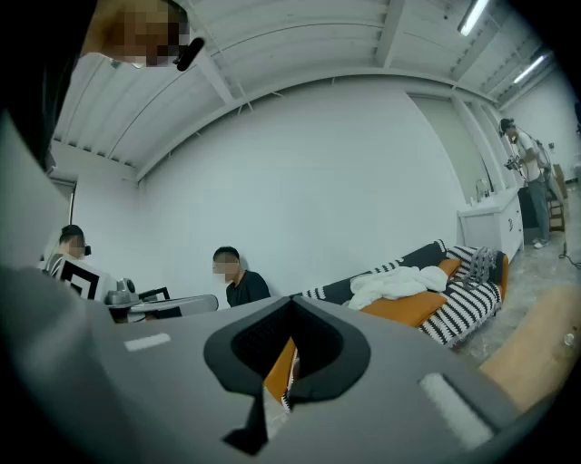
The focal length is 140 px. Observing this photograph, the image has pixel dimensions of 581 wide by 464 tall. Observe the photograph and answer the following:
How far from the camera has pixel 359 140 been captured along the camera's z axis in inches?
40.31

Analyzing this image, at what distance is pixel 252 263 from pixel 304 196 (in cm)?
70.5

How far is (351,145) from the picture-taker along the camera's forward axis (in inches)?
40.70

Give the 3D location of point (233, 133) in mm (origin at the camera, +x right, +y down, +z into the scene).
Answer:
(-641, -999, 1214)

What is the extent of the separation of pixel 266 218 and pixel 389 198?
102.8 cm

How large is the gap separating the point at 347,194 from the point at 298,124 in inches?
31.81

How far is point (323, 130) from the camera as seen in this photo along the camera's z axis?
3.525 feet

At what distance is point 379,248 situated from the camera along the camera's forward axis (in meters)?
0.97

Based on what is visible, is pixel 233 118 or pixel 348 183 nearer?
pixel 348 183

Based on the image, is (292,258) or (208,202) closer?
(292,258)

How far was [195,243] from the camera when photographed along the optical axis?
1.22m

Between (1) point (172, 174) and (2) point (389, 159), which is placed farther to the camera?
(1) point (172, 174)

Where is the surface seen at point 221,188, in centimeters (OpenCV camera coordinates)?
(-69.3, -38.3, 119.7)

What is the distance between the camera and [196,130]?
119.9 cm

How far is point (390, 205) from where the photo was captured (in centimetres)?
97.1

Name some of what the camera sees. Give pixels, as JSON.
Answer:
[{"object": "sofa", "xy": [472, 300]}]

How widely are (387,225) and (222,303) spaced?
5.342 feet

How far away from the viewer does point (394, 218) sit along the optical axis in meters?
0.96
